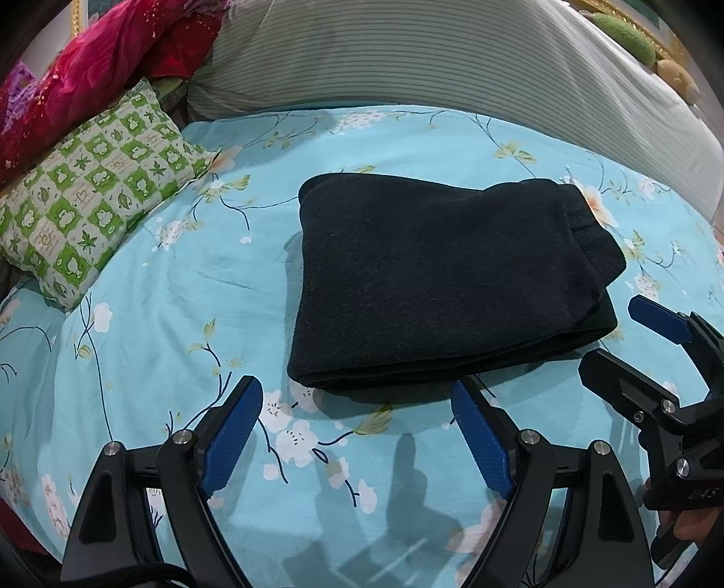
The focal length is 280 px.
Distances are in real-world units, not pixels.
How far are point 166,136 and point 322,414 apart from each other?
44.7 cm

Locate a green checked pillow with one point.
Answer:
[86,203]

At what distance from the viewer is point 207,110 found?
16.93 inches

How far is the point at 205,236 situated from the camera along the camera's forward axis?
262 mm

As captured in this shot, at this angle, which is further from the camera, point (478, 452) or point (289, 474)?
point (289, 474)

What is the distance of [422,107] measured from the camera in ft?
1.190

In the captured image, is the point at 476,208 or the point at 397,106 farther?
the point at 397,106

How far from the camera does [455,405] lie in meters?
0.112

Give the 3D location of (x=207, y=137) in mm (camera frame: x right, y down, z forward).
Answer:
(-283, -317, 406)

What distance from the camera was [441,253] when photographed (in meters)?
0.161

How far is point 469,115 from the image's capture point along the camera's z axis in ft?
1.129

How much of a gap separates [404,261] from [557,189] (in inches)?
5.98

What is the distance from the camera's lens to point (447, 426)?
6.02 inches

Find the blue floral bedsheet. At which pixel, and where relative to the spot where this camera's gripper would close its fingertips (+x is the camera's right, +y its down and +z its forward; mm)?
(180, 281), offset (-169, -57, 99)

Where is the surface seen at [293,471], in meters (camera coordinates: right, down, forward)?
(-0.036, 0.097, 0.137)

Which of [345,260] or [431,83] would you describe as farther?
[431,83]

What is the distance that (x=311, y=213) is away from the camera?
18.0cm

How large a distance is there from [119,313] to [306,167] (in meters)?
0.280

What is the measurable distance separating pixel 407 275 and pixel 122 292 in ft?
0.912

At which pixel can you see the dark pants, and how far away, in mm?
(434, 281), 150 mm
